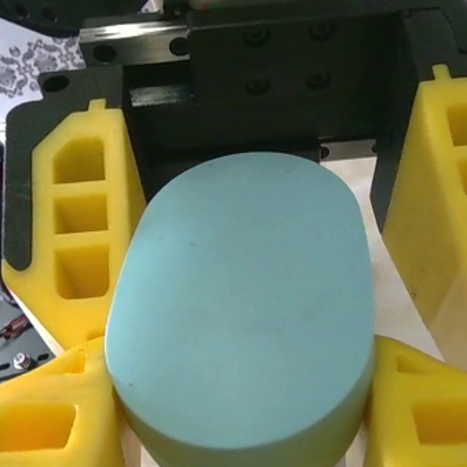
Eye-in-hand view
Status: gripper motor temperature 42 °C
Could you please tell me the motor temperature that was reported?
42 °C
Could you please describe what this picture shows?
A smooth, pale blue-green object with rounded ends is held between the yellow fingers of a gripper with a black frame.
Please state the horizontal and vertical adjustment that aligns the gripper's axis with the point at (243, 302). Report lengths in centimetres. Roughly is fine. Answer in a sentence.
Jog 0 cm to the right and 2 cm up.
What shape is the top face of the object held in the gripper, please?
A rounded oval
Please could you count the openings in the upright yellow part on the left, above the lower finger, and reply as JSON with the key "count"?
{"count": 3}
